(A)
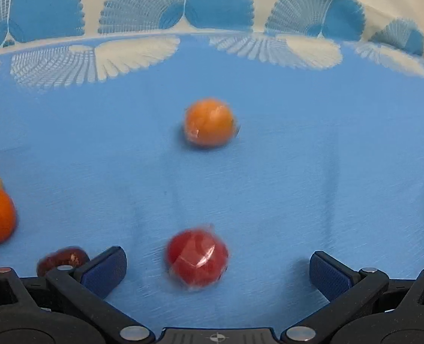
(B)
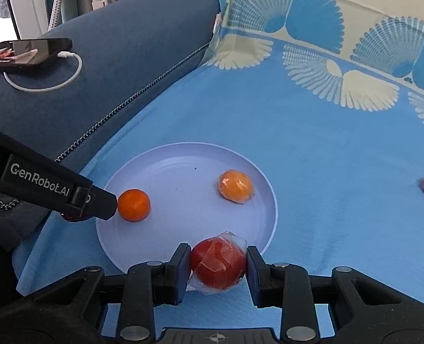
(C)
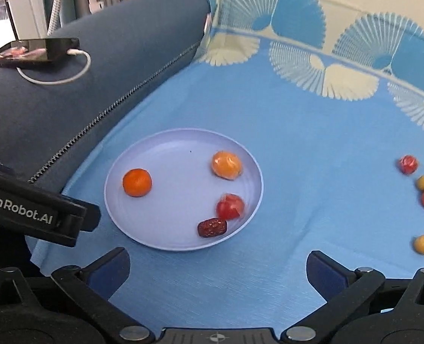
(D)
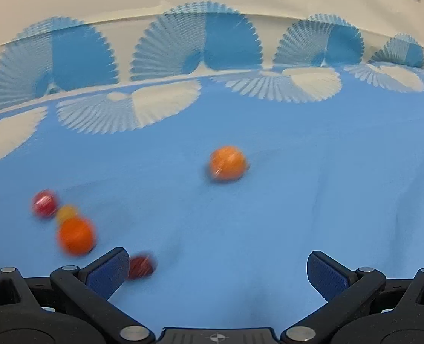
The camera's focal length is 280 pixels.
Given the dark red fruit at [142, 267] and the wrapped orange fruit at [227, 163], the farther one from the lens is the wrapped orange fruit.
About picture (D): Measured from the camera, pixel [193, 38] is 50.8 cm away.
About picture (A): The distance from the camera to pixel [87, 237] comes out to 14.9 cm.
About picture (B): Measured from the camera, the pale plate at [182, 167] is 36.3 cm away.
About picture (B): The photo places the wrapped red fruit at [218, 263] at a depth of 12.4 cm.
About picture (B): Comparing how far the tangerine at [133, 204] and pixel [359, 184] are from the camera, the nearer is the tangerine at [133, 204].
